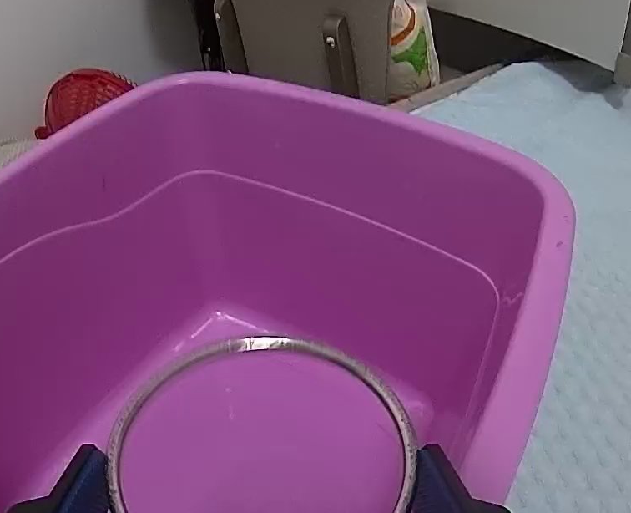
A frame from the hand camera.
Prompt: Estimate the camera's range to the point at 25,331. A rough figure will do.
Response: It's 25 centimeters away.

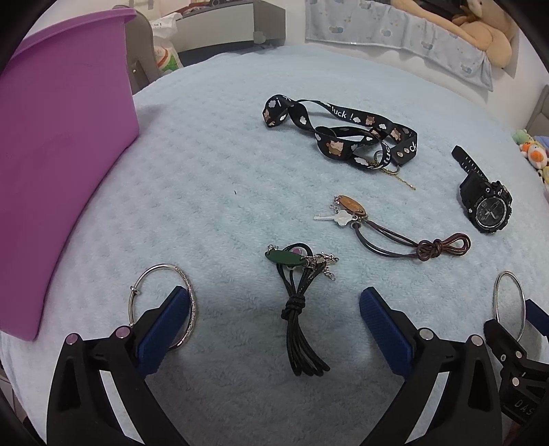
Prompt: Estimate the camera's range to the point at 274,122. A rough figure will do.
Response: It's 20 centimeters away.

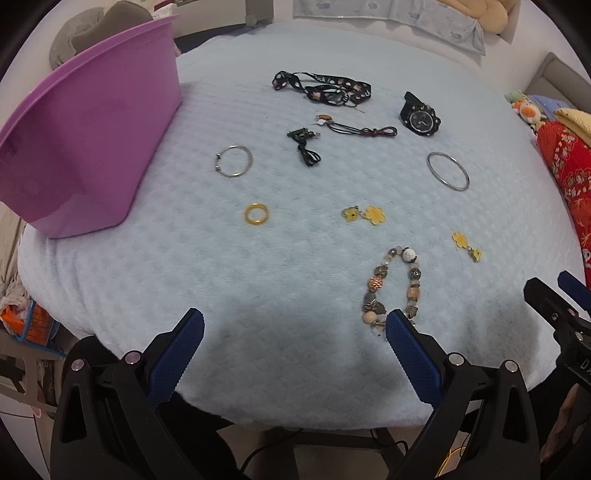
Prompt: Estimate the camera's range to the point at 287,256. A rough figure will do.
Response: It's 19 centimeters away.

